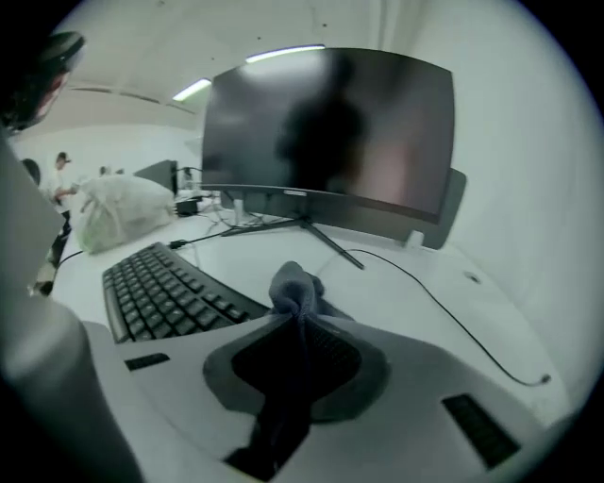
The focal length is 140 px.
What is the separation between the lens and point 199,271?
0.166 metres

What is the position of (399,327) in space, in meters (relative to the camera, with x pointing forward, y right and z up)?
(0.146, 0.123, -0.105)

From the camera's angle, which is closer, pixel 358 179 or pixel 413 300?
pixel 413 300

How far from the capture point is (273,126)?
0.824 feet

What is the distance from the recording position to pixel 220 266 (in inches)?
8.67

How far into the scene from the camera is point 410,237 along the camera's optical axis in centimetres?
35.5

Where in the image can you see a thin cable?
(456, 320)

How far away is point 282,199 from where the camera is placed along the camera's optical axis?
43.7 centimetres

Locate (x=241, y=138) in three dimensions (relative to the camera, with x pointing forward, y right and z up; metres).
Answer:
(0.278, -0.147, 0.256)

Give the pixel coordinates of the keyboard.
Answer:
[159,291]

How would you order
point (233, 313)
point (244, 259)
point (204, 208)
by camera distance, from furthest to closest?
point (204, 208), point (244, 259), point (233, 313)

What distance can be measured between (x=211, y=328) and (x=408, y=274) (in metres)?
0.325

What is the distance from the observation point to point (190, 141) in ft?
9.647

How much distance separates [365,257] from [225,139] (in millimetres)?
446

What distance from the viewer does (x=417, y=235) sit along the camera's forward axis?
0.339 m

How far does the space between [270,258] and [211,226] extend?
0.246 m

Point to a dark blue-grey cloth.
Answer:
(298,289)

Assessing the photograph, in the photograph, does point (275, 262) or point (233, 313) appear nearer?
point (233, 313)

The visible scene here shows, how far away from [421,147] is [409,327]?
0.304m

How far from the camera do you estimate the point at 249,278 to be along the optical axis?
20.5 cm

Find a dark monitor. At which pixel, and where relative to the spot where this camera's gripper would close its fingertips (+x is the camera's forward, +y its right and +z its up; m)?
[330,141], offset (0.130, 0.061, 0.252)
